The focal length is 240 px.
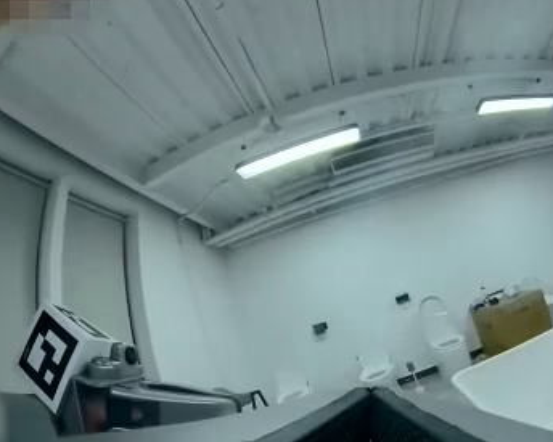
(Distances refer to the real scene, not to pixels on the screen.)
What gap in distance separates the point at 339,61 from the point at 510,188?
296.8 centimetres

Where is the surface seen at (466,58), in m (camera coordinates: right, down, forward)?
(1.553, -1.638, 1.644)

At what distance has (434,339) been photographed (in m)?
2.050

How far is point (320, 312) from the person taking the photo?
2977mm

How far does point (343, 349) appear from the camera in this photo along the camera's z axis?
8.803 ft

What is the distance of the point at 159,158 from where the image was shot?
8.152 ft

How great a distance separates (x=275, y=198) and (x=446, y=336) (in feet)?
8.948

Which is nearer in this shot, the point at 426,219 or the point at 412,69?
the point at 412,69

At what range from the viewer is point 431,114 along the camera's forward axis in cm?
228.5

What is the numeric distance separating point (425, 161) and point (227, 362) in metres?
3.452

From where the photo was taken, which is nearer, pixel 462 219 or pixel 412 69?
pixel 412 69

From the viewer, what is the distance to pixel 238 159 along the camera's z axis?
2.721 meters

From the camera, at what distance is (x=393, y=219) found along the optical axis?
9.918 feet

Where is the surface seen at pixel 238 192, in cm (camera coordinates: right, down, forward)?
(-47.6, -36.3, 326.3)

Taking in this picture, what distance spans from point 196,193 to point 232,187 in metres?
0.421

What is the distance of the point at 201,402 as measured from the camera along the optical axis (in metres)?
0.181

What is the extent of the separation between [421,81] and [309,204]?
1868 mm

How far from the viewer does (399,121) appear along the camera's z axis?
8.008ft

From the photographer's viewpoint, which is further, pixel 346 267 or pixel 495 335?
pixel 346 267

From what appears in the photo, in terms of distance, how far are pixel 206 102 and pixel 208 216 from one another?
5.369 ft

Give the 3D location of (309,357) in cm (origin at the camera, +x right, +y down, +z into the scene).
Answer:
(32.6, 173.2, 281.7)
